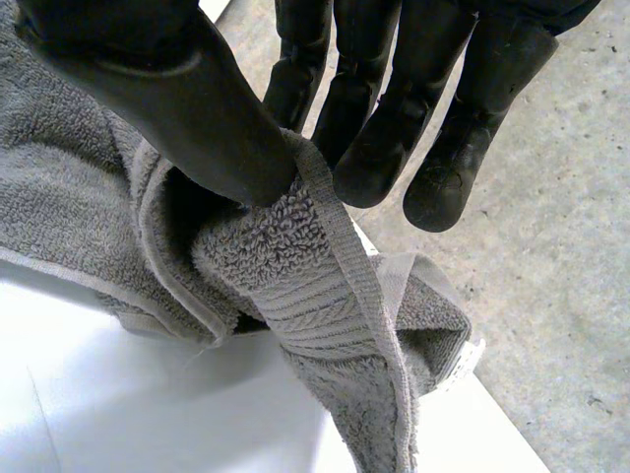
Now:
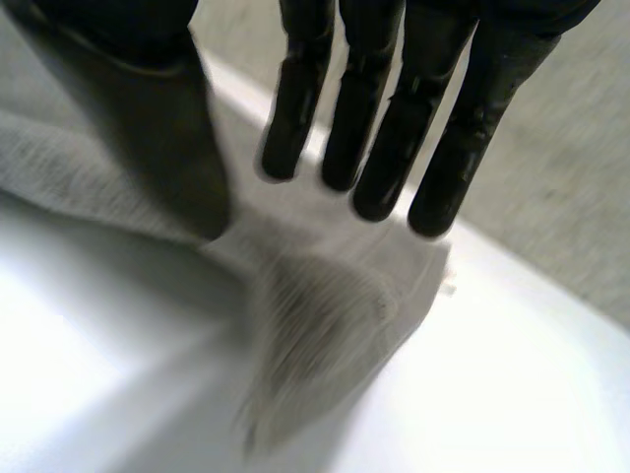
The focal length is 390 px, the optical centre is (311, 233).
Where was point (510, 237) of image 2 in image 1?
[536, 430]
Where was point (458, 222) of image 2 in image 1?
[482, 390]
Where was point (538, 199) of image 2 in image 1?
[581, 401]
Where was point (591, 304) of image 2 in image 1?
out of view
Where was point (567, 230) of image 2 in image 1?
[608, 450]
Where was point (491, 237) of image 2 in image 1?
[514, 421]
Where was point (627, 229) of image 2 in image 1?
out of view
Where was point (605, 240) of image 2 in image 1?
out of view
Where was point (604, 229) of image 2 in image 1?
out of view
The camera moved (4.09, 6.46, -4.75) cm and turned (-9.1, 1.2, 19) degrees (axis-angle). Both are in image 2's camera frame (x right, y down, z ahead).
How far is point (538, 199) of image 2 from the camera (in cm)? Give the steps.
Match in image 1: (581, 401)
Lens distortion: small
Without the rotation = (581, 401) rotated by (9.1, -1.2, -19) degrees = (588, 242)
Shift in x = 588 − 538 = 50 px
Pixels from centre = 588 − 311 = 277 px
Depth = (focal length × move right − pixels from centre × move ahead) ÷ shift = (390 × 4.09 − 277 × (-4.75)) ÷ 50 = (1595.1 − (-1315.75)) ÷ 50 = 2910.85 ÷ 50 = 58.2 cm
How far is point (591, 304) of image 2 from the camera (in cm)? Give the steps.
Match in image 1: out of view, so can't triangulate
Estimated depth ≈ 58.0 cm
